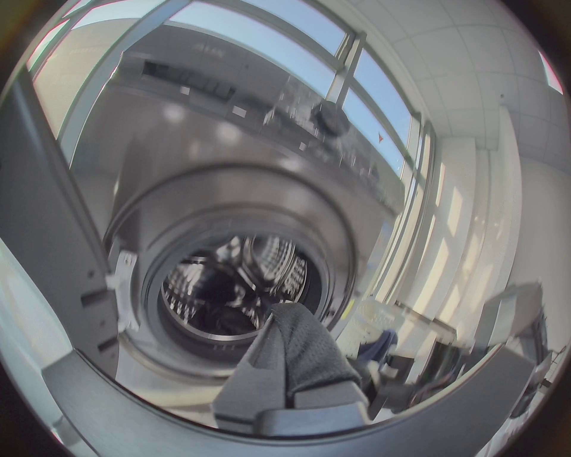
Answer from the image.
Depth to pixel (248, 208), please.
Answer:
Pixel (248, 208) appears at a camera distance of 19.2 cm.
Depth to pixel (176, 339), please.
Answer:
Pixel (176, 339) appears at a camera distance of 19.8 cm.
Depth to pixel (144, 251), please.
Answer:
Pixel (144, 251) appears at a camera distance of 14.6 cm.
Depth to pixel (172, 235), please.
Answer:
Pixel (172, 235) appears at a camera distance of 15.8 cm.
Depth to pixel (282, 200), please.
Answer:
Pixel (282, 200) appears at a camera distance of 21.0 cm.
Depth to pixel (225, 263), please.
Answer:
Pixel (225, 263) appears at a camera distance of 47.4 cm.
